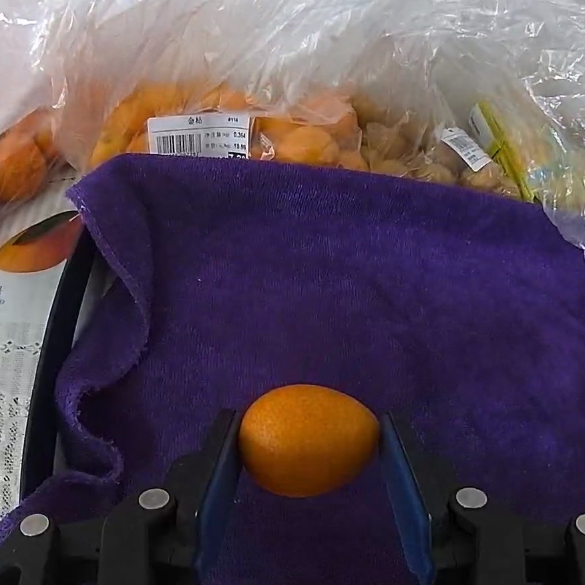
From the image, the width of the large orange mandarin @ (308,438) is estimated at 1.4 in.
Measured from the camera, the purple towel is 8.0 in away.
Going straight from the large orange mandarin @ (308,438) to the purple towel @ (449,306) covers 5.2 in.
The estimated depth of the large orange mandarin @ (308,438) from the camera is 4.0 in.
